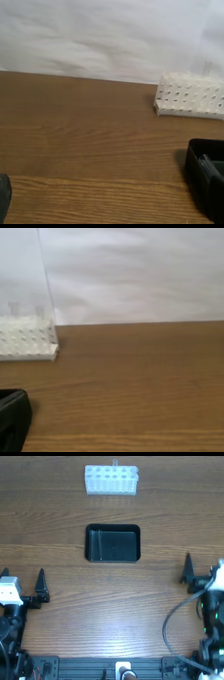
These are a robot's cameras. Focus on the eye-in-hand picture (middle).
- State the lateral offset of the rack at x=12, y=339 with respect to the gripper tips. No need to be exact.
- 11 inches to the left
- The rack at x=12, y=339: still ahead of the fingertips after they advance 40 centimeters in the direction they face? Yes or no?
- No
